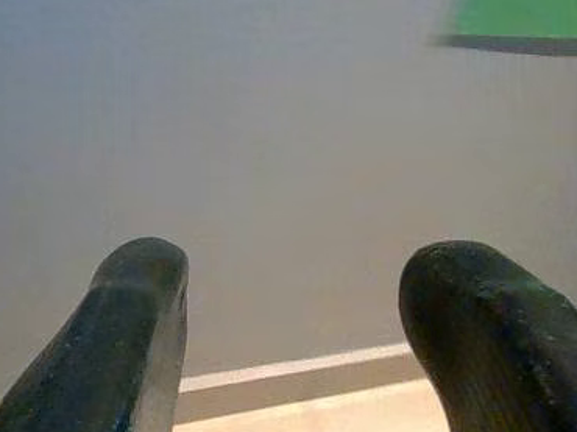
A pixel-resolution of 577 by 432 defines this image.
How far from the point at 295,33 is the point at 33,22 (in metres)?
0.21

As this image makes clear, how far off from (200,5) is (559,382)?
480 millimetres

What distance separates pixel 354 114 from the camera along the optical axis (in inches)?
24.71

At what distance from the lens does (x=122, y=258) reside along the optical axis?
0.300ft

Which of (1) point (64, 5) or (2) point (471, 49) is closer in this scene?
(1) point (64, 5)

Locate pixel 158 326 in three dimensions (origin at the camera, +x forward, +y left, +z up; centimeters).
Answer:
(7.3, 1.5, -1.3)

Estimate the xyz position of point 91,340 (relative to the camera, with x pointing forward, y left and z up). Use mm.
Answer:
(67, 21, -14)

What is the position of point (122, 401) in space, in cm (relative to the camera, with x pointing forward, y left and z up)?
(6.1, 1.6, -1.8)

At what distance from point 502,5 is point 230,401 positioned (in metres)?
0.62

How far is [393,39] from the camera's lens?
0.58 metres

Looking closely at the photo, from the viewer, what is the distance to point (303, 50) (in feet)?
1.83

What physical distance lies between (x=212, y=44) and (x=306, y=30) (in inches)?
3.18

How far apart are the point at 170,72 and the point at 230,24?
0.211 ft

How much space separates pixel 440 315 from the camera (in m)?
0.09

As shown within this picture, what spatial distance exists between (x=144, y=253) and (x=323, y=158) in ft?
1.88

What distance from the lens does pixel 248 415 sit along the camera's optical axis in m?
0.93

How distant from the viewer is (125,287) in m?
0.08

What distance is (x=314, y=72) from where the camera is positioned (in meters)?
0.58

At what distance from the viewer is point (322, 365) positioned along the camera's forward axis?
948 mm
